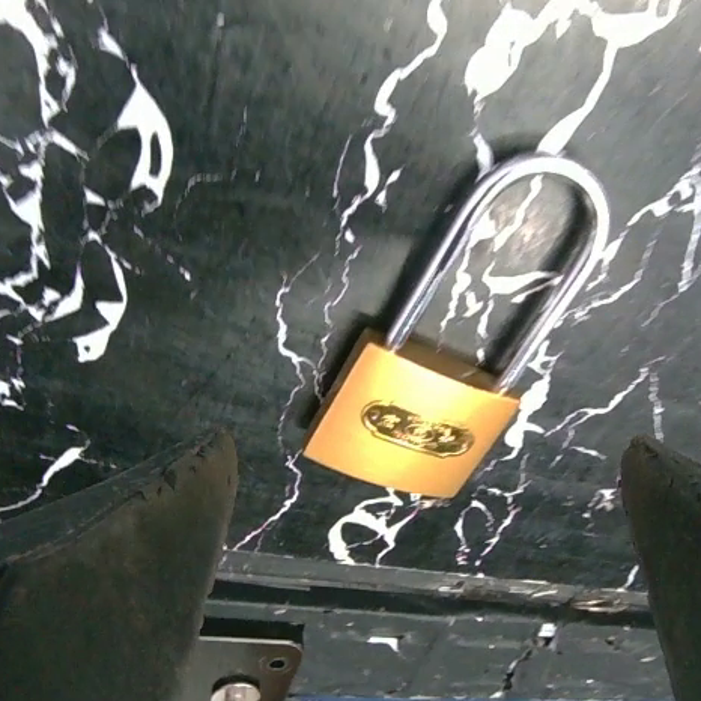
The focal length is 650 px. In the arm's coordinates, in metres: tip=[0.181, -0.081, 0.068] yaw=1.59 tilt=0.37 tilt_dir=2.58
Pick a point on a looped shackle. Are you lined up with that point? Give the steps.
Looped shackle: at (539, 164)
Spot straight below the gripper: (391, 334)
Gap right in the image ≈ 0.044 m
Gap up in the image ≈ 0.046 m
Image right, in the arm's axes = (cos(yaw), sin(yaw)) = (cos(1.59), sin(1.59)) = (-0.019, 1.000)
Image up, in the arm's axes = (-sin(yaw), cos(yaw)) = (-1.000, -0.019)
Move = gap right * image right + gap up * image up = 0.044 * (-0.019, 1.000) + 0.046 * (-1.000, -0.019) = (-0.047, 0.043) m
New position = tip + move = (0.181, -0.081) + (-0.047, 0.043) = (0.134, -0.038) m
Length of the move = sqrt((-0.047)^2 + 0.043^2) = 0.064 m
Lined up (within 0.02 m)? 0.064 >= 0.02, so no
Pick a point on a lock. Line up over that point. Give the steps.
Lock: at (418, 409)
Spot straight below the gripper: (391, 334)
Gap right in the image ≈ 0.007 m
Gap up in the image ≈ -0.023 m
Image right, in the arm's axes = (cos(yaw), sin(yaw)) = (cos(1.59), sin(1.59)) = (-0.019, 1.000)
Image up, in the arm's axes = (-sin(yaw), cos(yaw)) = (-1.000, -0.019)
Move = gap right * image right + gap up * image up = 0.007 * (-0.019, 1.000) + (-0.023) * (-1.000, -0.019) = (0.023, 0.007) m
New position = tip + move = (0.181, -0.081) + (0.023, 0.007) = (0.204, -0.074) m
Length of the move = sqrt(0.023^2 + 0.007^2) = 0.024 m
Lined up to begin with (within 0.02 m)? 0.024 >= 0.02, so no
